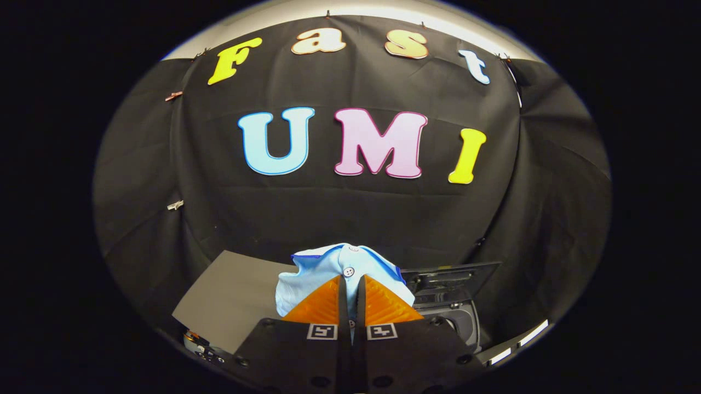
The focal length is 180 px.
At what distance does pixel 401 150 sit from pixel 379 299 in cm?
63.3

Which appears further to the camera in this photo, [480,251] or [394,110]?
[480,251]

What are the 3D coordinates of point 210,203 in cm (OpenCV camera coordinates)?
(-78.9, 2.1, 71.3)

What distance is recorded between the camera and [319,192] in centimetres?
71.7

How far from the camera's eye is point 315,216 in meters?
0.771

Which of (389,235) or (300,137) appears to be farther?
(389,235)

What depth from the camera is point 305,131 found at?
0.585 meters

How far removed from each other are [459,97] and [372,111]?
15.52 inches

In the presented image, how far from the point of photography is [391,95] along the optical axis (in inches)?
20.76

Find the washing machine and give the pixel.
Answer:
[457,320]

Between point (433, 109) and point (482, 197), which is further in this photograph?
point (482, 197)

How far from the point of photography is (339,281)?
4.62 inches

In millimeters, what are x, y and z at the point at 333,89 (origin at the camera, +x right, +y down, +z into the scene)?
(-79, -463, 512)

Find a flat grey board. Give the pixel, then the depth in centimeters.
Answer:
[230,301], 40.5 centimeters

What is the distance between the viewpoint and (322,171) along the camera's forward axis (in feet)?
2.201

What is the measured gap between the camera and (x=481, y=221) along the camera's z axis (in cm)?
78.6

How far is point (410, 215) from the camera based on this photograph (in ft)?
2.539

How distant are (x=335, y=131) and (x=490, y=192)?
81.5 cm

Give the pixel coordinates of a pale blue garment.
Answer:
(328,268)

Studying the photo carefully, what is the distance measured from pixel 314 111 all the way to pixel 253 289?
78.9cm
